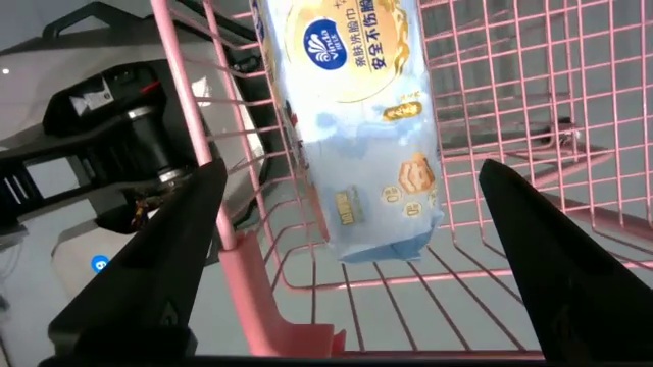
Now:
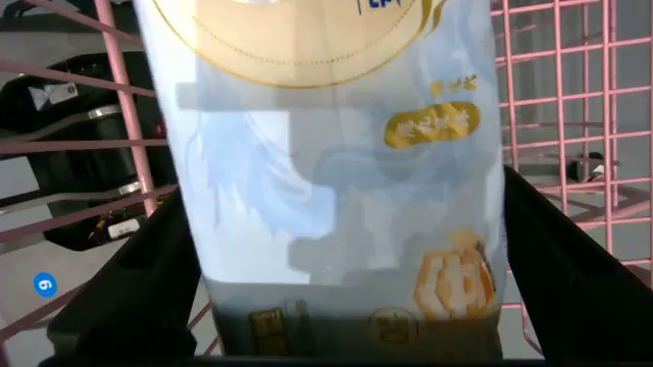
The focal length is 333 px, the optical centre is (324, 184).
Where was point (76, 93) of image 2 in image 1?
[111, 98]
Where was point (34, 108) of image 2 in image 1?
[75, 114]
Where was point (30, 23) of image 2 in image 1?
[66, 41]
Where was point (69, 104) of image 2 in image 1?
[107, 108]
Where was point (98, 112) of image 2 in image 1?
[131, 114]
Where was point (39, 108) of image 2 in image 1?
[80, 114]
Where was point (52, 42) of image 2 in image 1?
[88, 56]
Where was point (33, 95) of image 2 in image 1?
[74, 103]
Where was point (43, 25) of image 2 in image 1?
[79, 43]
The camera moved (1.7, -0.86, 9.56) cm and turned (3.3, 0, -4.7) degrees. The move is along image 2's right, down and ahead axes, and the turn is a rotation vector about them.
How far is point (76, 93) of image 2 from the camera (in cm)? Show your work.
Same point in image 1: (111, 98)
Lens distortion: small
Corrected for the turn = (111, 98) rotated by (-3.3, 0, 4.7) degrees = (121, 101)
Disparity in x = 121 - 76 = 45 px
Pixels from centre = 121 - 324 = -203 px
Depth = (focal length * move right - pixels from centre * move ahead) / disparity = (333 * 1.7 - (-203) * 9.56) / 45 = (566.1 - (-1940.68)) / 45 = 2506.78 / 45 = 55.7 cm
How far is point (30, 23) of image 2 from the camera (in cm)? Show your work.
Same point in image 1: (66, 41)
Lens distortion: small
Corrected for the turn = (66, 41) rotated by (-3.3, 0, 4.7) degrees = (84, 43)
Disparity in x = 84 - 30 = 54 px
Pixels from centre = 84 - 324 = -240 px
Depth = (focal length * move right - pixels from centre * move ahead) / disparity = (333 * 1.7 - (-240) * 9.56) / 54 = (566.1 - (-2294.4)) / 54 = 2860.5 / 54 = 53.0 cm
